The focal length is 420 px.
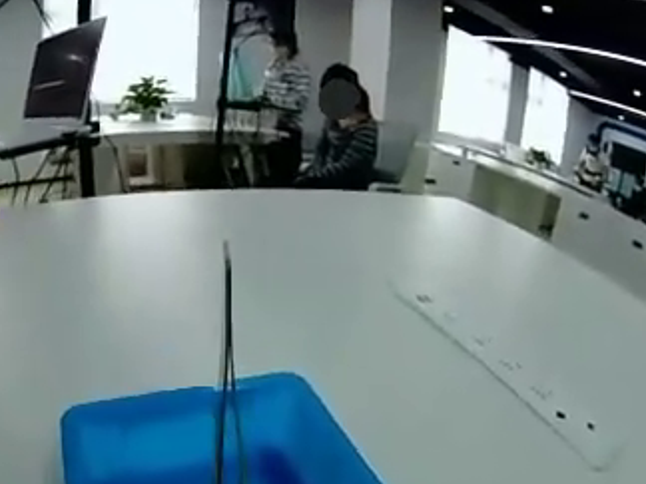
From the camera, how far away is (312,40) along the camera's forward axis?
446.7 centimetres

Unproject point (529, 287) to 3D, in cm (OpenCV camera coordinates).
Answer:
(30.8, 5.1, 57.0)

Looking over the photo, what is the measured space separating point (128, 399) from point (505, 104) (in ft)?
21.177

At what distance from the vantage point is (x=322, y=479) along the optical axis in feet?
0.583

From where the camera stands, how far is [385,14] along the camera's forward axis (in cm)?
391.5

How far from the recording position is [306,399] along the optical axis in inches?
7.77

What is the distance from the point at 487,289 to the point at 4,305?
554 millimetres

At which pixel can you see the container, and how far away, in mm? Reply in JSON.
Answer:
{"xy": [132, 463], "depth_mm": 169}

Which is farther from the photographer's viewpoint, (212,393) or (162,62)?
(162,62)

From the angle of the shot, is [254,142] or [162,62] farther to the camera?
[162,62]

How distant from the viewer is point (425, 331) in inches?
15.32

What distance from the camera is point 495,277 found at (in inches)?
22.63

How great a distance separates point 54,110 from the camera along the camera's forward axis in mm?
764

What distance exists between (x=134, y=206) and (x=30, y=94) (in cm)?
55.6

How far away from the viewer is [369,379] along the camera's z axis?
11.96 inches

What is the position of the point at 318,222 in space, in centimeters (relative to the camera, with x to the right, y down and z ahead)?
(-0.7, -3.2, 67.7)

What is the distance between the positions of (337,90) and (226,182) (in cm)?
82.2

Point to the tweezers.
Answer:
(228, 363)

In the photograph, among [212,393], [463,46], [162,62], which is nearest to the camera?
[212,393]
